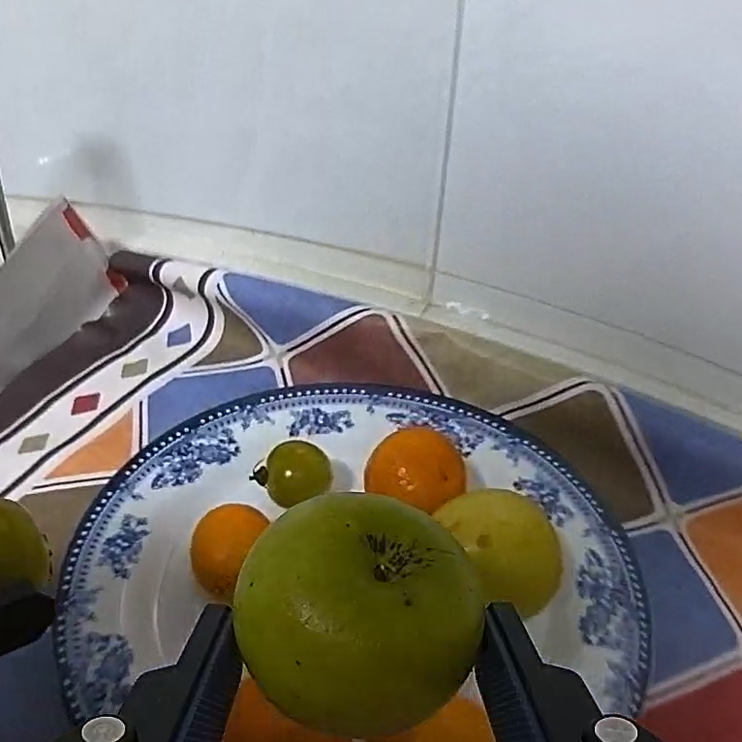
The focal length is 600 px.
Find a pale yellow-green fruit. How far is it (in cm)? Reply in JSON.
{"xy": [500, 549], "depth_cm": 17.7}
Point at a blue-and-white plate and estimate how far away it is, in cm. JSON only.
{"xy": [116, 564], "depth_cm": 20.8}
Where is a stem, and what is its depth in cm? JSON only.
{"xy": [261, 474], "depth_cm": 23.4}
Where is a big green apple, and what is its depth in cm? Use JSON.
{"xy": [355, 611], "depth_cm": 9.9}
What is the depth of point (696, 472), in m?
0.236
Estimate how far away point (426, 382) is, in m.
0.284
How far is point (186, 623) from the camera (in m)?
0.198
